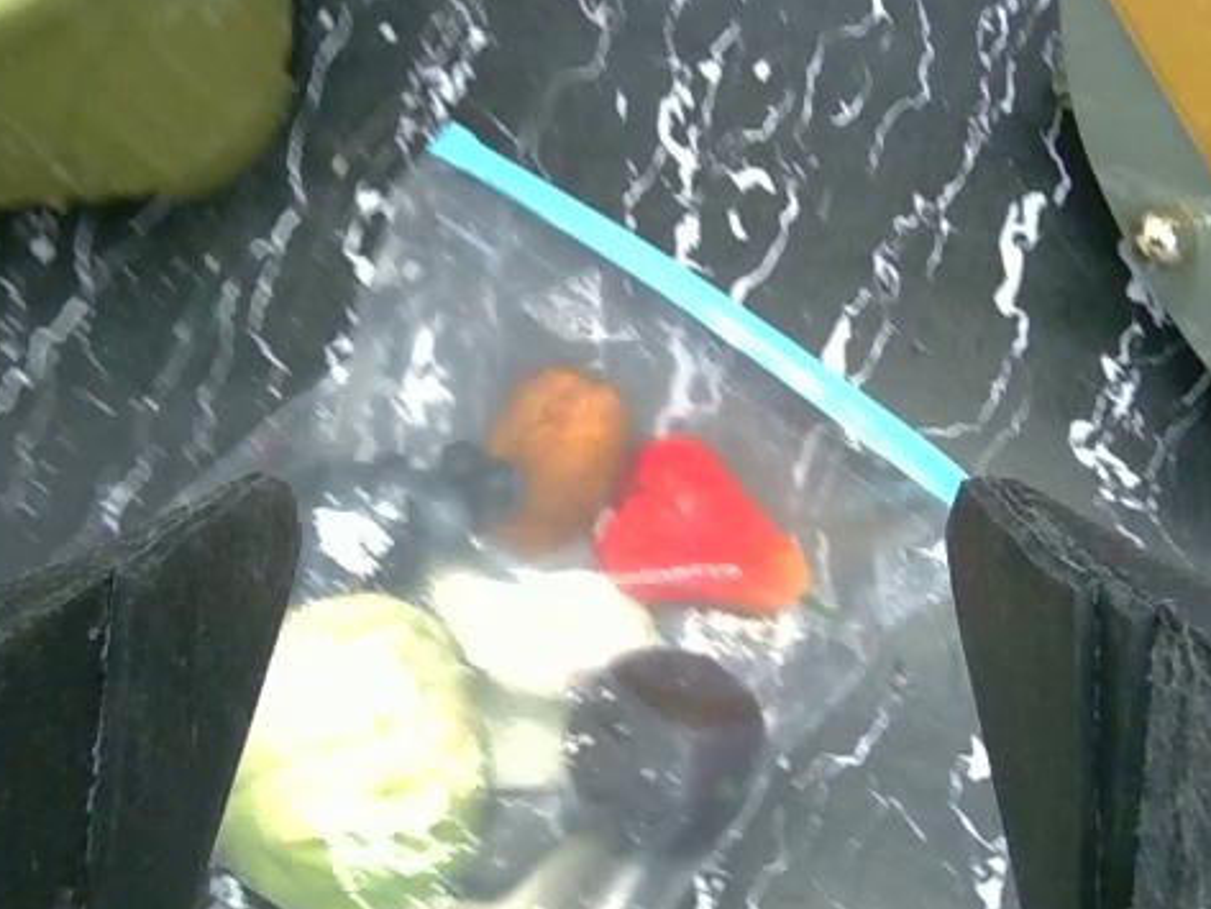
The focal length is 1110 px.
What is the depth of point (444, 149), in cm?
44.3
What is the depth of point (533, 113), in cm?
44.7
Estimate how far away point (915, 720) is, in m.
0.398
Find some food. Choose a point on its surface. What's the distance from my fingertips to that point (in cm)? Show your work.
Where the fingertips would meet: at (620, 498), depth: about 14.9 cm
Food: at (692, 549), depth: about 40.9 cm
Forward = object depth - fingertip depth = 40.9 - 14.9 = 26.0 cm
Right of the fingertips: about 1.2 cm
Down from the fingertips: about 4.9 cm
Total distance = sqrt(forward^2 + right^2 + down^2) = sqrt(26.0^2 + 1.2^2 + 4.9^2) = 26.5 cm
